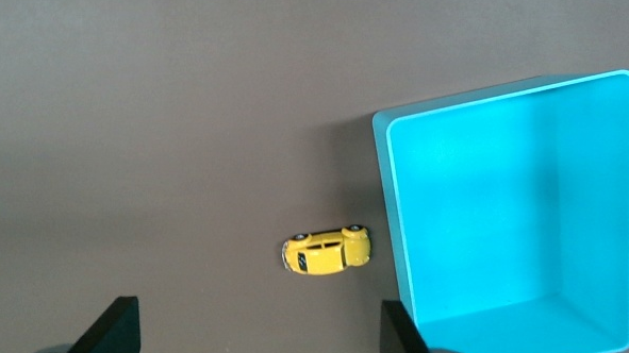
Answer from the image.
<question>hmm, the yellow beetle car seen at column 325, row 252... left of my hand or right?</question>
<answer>Right for the yellow beetle car seen at column 325, row 252.</answer>
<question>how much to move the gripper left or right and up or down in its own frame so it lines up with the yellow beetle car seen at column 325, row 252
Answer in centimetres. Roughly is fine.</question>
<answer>To center the yellow beetle car seen at column 325, row 252 on the tool axis, the gripper moves 5 centimetres right and 9 centimetres down.</answer>
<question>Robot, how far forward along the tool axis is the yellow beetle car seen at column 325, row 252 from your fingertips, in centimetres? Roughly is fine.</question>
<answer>About 32 centimetres.</answer>
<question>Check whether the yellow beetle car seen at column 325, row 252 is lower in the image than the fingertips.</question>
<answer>No.</answer>
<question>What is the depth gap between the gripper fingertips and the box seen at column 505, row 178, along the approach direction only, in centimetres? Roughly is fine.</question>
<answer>Estimated 35 centimetres.</answer>
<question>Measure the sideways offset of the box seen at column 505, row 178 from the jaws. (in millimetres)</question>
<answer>282 millimetres right to line up with the box seen at column 505, row 178.</answer>
